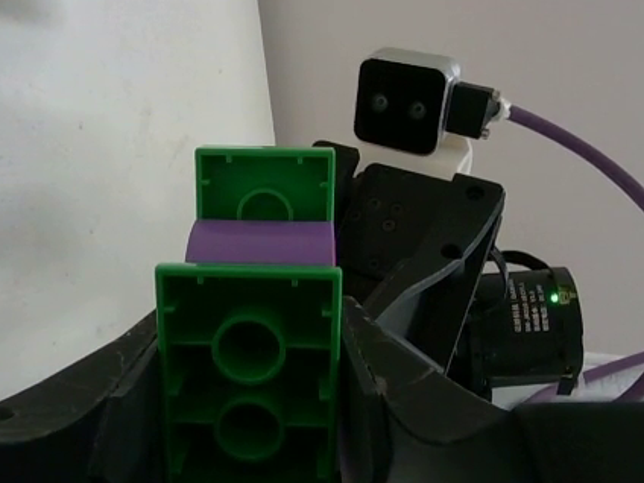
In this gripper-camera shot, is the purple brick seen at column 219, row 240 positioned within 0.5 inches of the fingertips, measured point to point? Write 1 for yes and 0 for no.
0
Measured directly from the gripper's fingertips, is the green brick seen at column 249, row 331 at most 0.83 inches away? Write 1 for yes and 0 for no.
0
